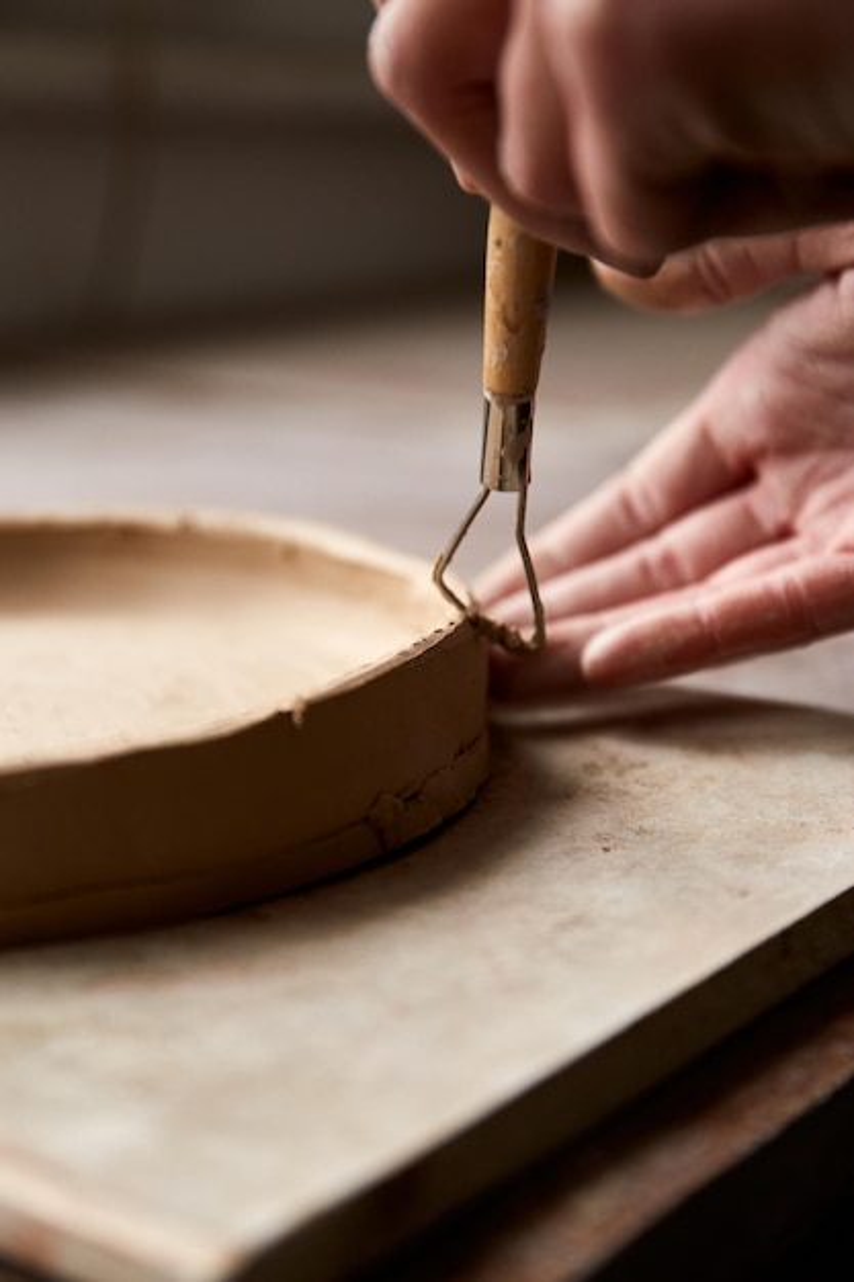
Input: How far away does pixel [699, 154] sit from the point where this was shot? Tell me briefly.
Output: Pixel [699, 154] appears at a camera distance of 48.8 cm.
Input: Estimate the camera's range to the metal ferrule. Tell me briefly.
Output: The metal ferrule is at a depth of 60.0 cm.
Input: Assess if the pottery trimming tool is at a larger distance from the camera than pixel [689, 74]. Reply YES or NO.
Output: YES
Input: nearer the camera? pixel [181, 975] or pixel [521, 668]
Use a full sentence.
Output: When pixel [181, 975] and pixel [521, 668] are compared by distance to the camera, the closer is pixel [181, 975].
